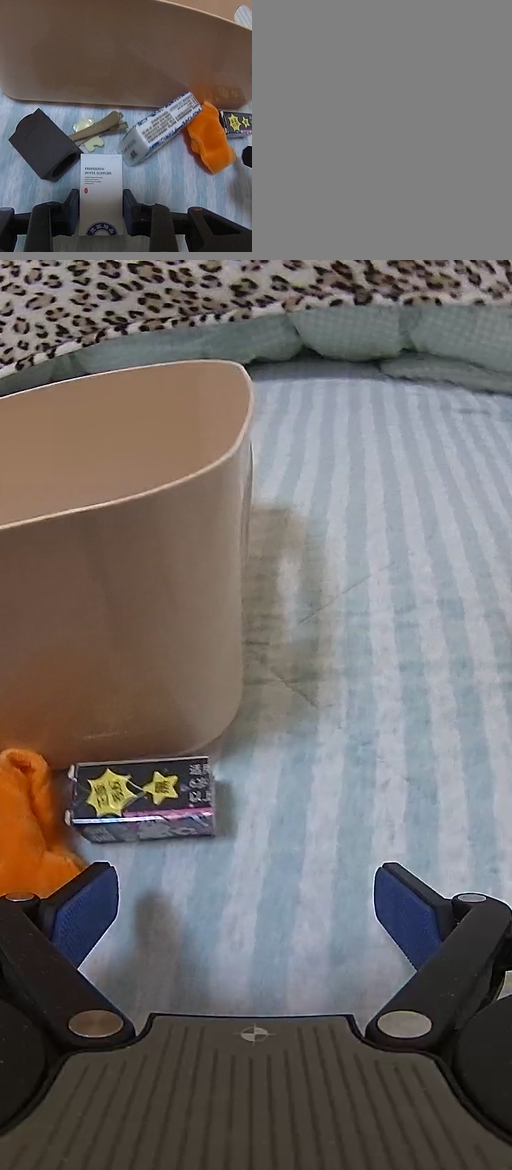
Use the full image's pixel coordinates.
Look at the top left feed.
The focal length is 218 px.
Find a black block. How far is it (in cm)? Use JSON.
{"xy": [43, 143], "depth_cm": 13.9}
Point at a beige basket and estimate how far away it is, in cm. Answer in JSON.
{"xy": [125, 48], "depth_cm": 12.0}
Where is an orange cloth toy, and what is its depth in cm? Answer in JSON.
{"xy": [209, 141], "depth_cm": 17.2}
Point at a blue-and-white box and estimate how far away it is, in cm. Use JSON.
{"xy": [159, 133], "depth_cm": 14.2}
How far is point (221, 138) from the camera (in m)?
0.170
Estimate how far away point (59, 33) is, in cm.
10.7
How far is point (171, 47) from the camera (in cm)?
11.8
